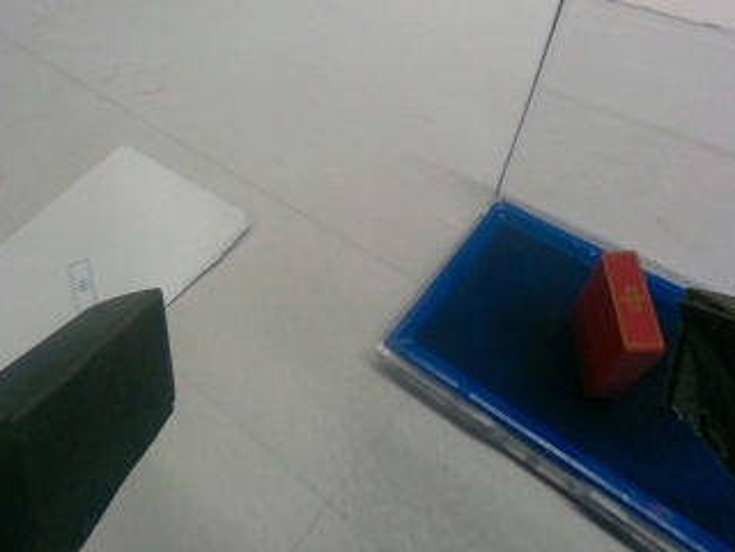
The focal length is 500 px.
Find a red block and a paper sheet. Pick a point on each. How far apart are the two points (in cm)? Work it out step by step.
Red block: pixel (616, 325), depth ≈ 14.1 cm
Paper sheet: pixel (134, 233), depth ≈ 25.1 cm
Gap in the image plane ≈ 19.2 cm
Depth gap = 25.1 − 14.1 = 11.0 cm
Total distance = √(gap in the image plane² + depth gap²) = √(19.2² + 11.0²) = 22.1 cm
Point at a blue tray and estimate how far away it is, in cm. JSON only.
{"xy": [481, 339], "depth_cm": 18.5}
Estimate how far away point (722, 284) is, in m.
0.20
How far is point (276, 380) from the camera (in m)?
0.20
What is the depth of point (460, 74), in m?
0.29
